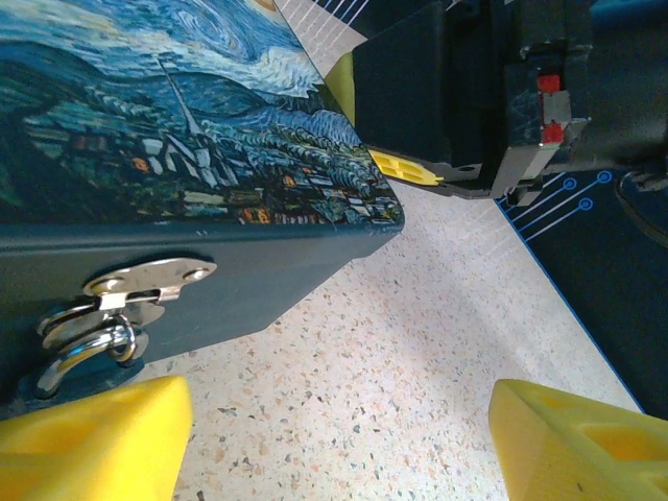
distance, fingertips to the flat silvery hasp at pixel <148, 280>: 0.050 meters
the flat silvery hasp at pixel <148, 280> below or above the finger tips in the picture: above
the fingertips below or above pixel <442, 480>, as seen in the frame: above
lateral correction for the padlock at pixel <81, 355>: left
